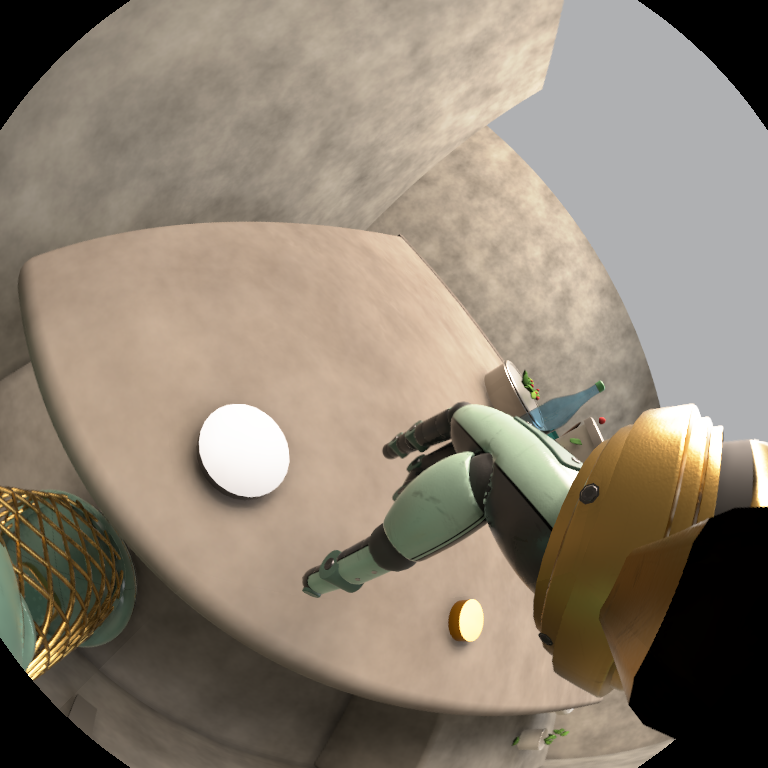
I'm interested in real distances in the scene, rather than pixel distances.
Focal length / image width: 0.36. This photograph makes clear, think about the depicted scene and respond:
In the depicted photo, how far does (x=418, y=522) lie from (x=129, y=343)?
22.0cm

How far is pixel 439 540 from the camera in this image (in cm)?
7.1

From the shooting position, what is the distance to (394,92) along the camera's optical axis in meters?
0.673

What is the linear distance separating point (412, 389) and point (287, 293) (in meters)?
0.215

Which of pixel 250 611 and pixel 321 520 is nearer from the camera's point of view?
pixel 250 611

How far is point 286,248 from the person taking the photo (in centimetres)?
35.5

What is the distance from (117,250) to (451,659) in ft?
1.704

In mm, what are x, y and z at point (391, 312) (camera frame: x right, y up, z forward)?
(14, 129, 490)

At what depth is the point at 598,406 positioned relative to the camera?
2602 mm

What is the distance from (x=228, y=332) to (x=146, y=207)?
0.772m

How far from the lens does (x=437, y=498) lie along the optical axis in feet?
0.235

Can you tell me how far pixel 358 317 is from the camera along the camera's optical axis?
395 millimetres

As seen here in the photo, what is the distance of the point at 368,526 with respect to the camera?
0.220m

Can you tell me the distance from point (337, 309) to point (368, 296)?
11.0cm

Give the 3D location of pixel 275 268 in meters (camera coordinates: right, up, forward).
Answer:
(-0.138, 0.147, 0.313)

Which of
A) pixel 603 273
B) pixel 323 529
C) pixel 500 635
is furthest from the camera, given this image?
pixel 603 273

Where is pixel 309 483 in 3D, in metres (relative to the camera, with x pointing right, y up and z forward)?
(-0.059, -0.079, 0.205)

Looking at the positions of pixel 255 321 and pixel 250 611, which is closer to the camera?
pixel 250 611

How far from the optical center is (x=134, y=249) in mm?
167

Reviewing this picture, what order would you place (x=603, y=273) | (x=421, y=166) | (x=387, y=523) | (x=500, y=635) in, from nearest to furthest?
(x=387, y=523)
(x=500, y=635)
(x=421, y=166)
(x=603, y=273)

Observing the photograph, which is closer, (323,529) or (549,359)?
(323,529)

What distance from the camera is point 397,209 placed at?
2.513 m

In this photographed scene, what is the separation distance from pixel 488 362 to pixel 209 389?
2.666ft
